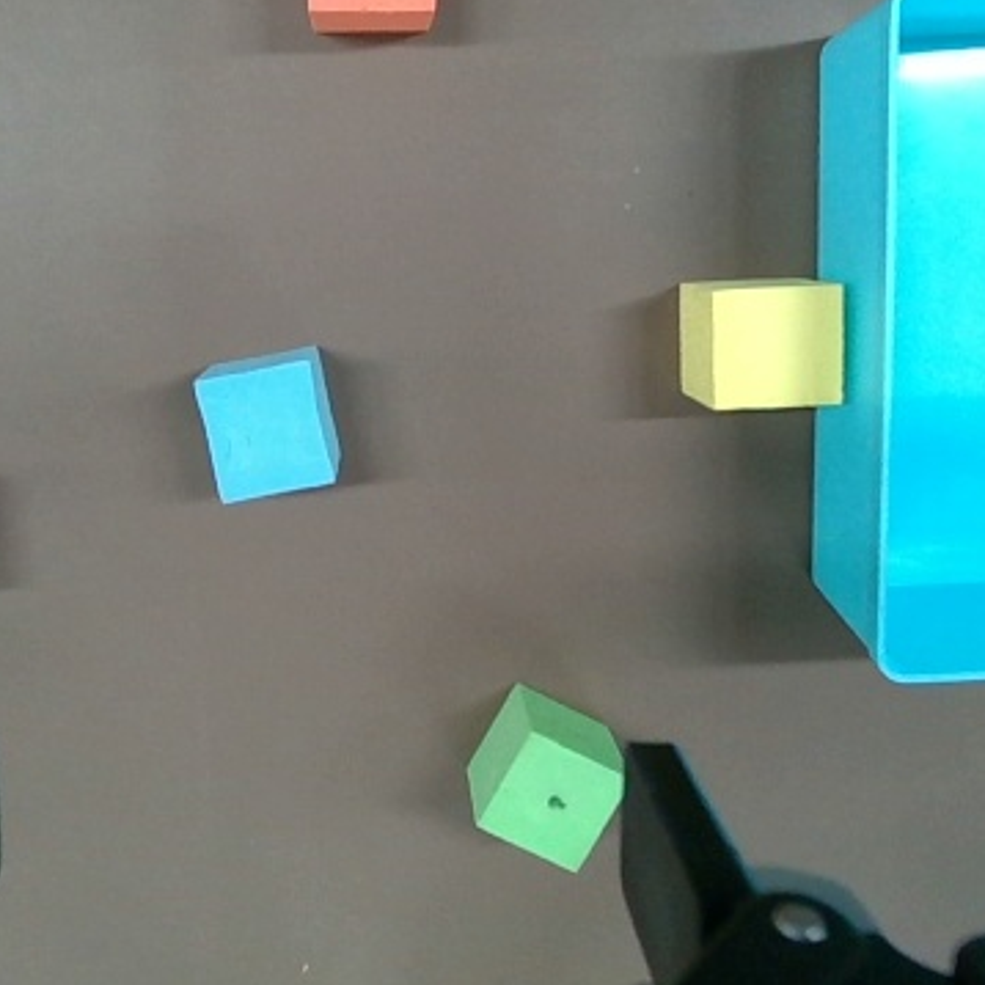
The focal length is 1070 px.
Looking from the camera, on which side of the blue block located at x=262, y=408 would you fail to find the resting block located at x=543, y=771, right or left? -> left
With x increasing toward the image's left edge, which of the blue block located at x=262, y=408 or the resting block located at x=543, y=771 has the smaller x? -> the resting block
To crop the blue block located at x=262, y=408 out of the photo while keeping the resting block located at x=543, y=771, which edge should you trim from: bottom or top? -> top
